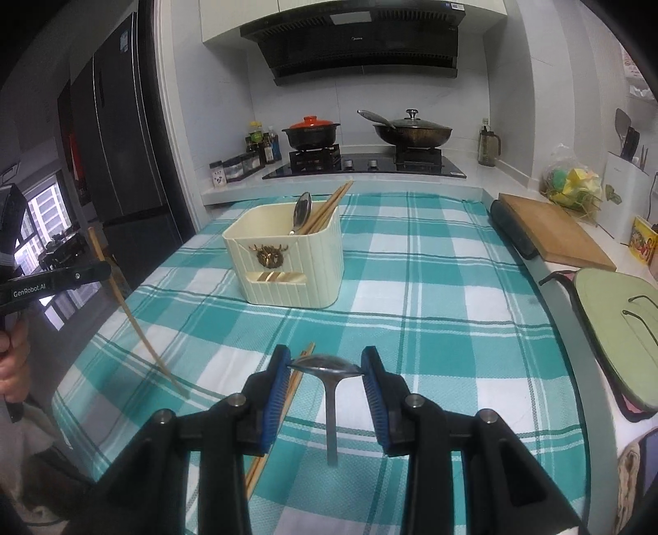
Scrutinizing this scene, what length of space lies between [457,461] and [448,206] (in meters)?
0.65

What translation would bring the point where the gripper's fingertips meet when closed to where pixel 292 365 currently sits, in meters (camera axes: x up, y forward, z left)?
(0.000, -0.018, 0.016)

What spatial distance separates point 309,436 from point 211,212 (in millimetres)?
971

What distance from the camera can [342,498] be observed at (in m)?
0.17

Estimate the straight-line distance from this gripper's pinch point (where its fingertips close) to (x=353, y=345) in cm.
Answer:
19.9

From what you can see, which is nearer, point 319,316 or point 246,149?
point 319,316

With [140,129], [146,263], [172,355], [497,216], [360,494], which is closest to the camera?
[360,494]

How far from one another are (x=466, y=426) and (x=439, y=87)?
1365 millimetres

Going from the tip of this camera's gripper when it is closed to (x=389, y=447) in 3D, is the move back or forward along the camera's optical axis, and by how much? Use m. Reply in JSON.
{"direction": "back", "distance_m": 0.064}

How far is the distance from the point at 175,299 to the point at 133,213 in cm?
96.2

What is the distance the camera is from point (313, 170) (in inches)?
35.45

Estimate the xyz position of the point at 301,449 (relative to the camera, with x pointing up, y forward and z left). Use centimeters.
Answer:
(-16.7, 21.7, 2.4)

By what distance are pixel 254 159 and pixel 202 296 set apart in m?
0.89

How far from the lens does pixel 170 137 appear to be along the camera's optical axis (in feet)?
2.27

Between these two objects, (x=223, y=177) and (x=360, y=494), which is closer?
(x=360, y=494)

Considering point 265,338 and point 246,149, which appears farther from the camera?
point 246,149

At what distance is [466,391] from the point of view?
0.24m

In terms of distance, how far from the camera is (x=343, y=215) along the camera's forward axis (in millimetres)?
646

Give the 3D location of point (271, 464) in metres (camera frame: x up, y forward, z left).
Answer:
(-0.181, 0.204, 0.053)

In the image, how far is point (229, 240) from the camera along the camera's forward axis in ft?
1.10

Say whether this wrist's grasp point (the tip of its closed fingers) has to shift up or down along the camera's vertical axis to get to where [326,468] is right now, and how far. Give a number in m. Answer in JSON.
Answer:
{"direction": "down", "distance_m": 0.141}

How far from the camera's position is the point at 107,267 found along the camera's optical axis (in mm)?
176

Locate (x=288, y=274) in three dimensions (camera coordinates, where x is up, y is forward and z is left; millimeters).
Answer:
(15, 359, 52)

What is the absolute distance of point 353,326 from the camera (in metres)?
0.35

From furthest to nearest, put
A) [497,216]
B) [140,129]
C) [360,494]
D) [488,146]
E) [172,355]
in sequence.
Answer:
1. [488,146]
2. [140,129]
3. [497,216]
4. [172,355]
5. [360,494]

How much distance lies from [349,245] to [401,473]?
0.43 m

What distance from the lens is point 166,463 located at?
0.156ft
